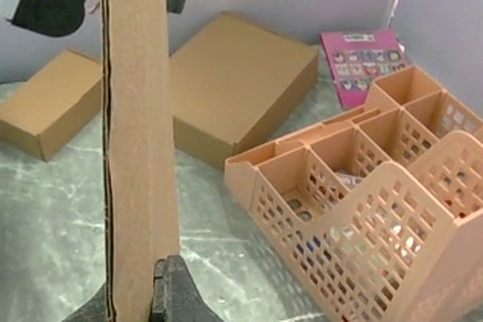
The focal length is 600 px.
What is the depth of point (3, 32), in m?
0.96
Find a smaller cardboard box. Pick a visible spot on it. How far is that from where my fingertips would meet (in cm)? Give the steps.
Where the fingertips would meet: at (167, 256), depth ≈ 14.9 cm
Smaller cardboard box: at (52, 108), depth ≈ 86.8 cm
Ahead = object depth - fingertip depth = 86.8 - 14.9 = 71.9 cm
Right of the fingertips ≈ -18.2 cm
Down from the fingertips ≈ -13.3 cm
Total distance = √(ahead² + right² + down²) = √(71.9² + (-18.2)² + (-13.3)²) = 75.4 cm
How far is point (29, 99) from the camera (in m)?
0.88
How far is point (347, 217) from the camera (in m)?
0.60
